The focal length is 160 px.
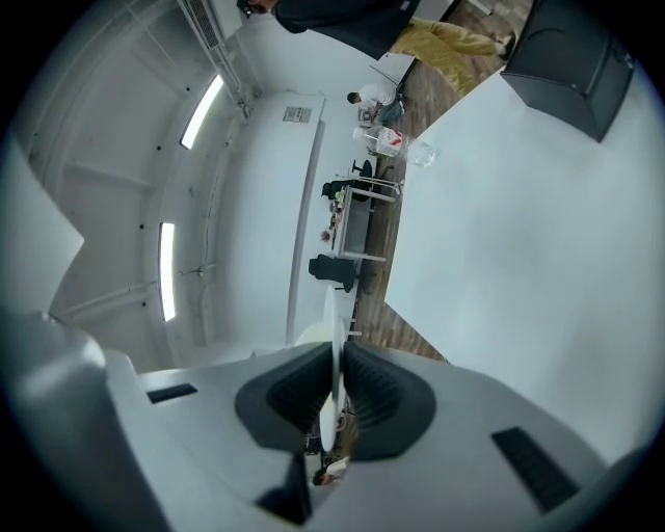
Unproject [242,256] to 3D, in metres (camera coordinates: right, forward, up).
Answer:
(-1.742, 2.629, 0.166)

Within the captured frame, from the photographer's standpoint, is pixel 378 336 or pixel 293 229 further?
pixel 293 229

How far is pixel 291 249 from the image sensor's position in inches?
107.93

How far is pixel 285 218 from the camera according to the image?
104.79 inches

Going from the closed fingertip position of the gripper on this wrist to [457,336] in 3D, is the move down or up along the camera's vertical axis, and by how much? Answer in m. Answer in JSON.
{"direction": "down", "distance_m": 0.078}

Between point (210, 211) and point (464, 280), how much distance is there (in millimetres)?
3170

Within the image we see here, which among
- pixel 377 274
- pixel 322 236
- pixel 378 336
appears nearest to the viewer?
pixel 378 336

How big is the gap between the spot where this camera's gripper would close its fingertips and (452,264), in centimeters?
29.8

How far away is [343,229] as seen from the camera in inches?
81.18

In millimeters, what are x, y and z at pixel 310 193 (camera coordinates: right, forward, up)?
(-504, 2732, 1321)

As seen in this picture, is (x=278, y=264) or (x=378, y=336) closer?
(x=378, y=336)

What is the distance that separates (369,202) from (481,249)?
299.1 centimetres

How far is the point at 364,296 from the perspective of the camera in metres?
2.852

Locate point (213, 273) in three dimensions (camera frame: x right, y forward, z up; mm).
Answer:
(-2362, 2541, -165)

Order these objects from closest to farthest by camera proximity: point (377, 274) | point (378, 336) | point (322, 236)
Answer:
point (378, 336) < point (377, 274) < point (322, 236)

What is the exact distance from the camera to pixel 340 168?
274.3cm

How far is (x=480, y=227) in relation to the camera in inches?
8.42

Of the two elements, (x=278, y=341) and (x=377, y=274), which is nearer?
(x=377, y=274)

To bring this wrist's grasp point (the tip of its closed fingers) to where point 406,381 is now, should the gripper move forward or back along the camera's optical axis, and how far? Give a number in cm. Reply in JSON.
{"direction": "back", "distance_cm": 4.4}

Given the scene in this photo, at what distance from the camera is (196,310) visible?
225.9 centimetres

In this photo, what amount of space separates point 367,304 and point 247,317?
231.0 cm

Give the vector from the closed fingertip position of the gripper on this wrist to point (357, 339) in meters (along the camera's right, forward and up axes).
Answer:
(0.397, 2.703, -1.357)

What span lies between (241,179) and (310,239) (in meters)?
1.762

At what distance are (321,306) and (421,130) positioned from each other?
3243 millimetres

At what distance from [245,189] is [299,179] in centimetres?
102.6

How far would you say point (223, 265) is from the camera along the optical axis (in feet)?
8.508

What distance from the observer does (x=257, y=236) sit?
262.7 cm
